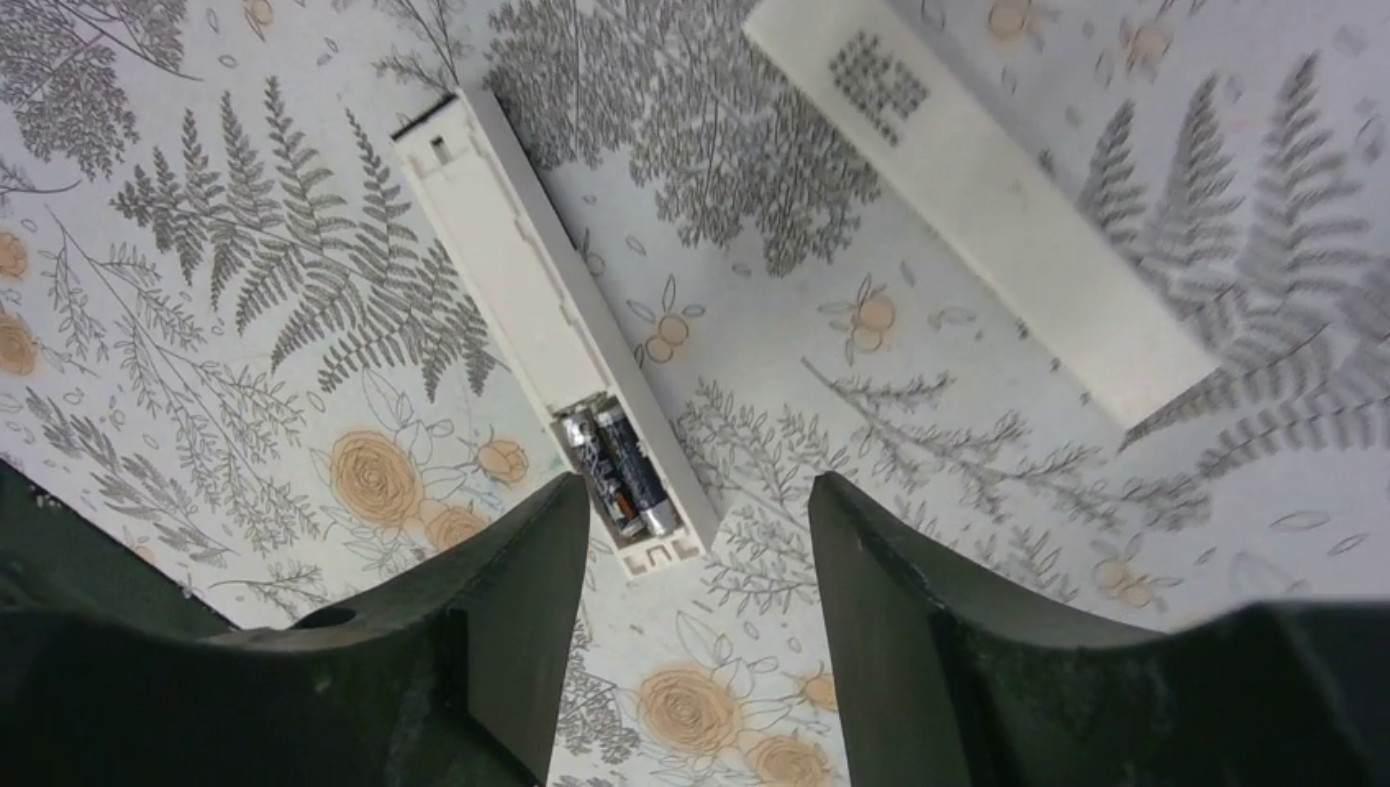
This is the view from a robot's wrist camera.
[request] Would the remote control turn out too wide for fingers spreading to 0.06 meters? True or false?
[reply] False
[request] what's the camera-frame offset from the remote control at <543, 313> to the batteries at <628, 471> (left/right, up/down, forward/back)? Report lengths in m.
[reply] 0.024 to the right, then 0.046 down, then 0.009 forward
